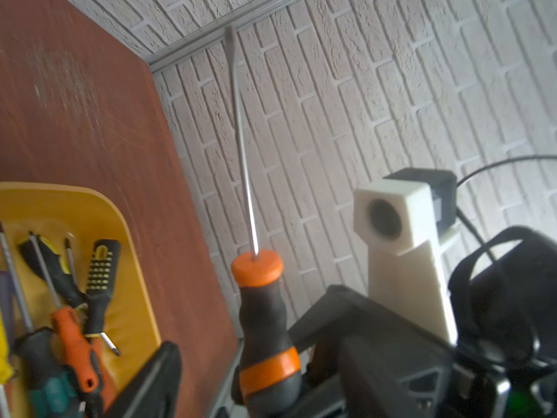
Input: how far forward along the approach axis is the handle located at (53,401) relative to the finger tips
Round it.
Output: 0.06 metres
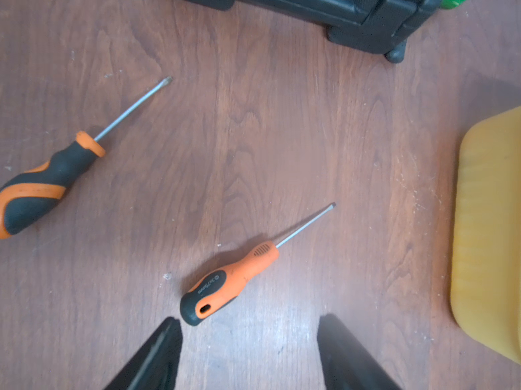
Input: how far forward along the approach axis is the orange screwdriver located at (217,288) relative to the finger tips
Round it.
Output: 0.05 metres
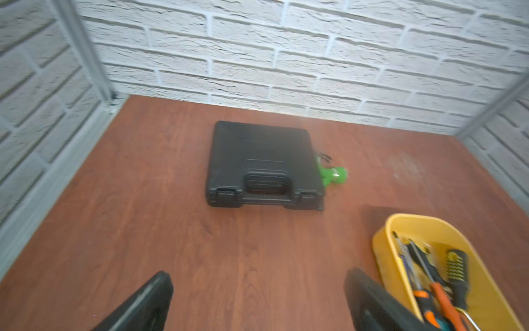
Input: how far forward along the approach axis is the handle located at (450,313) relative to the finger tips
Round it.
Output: 0.11 metres
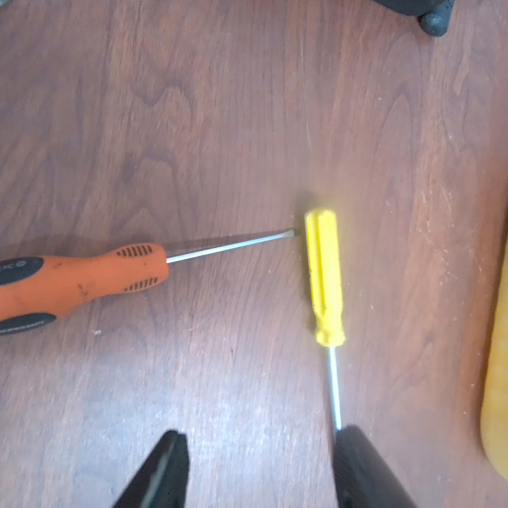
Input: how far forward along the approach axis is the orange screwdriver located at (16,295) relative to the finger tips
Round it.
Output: 0.04 metres
